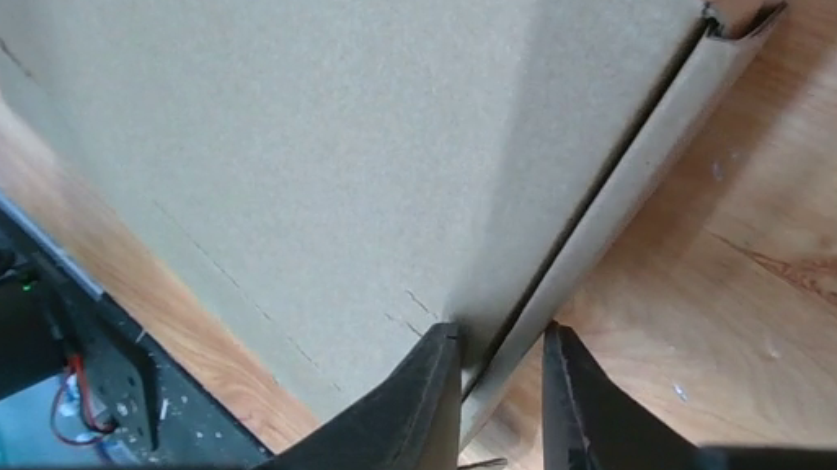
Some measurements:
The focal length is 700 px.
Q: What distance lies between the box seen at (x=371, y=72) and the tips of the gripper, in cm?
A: 5.8 cm.
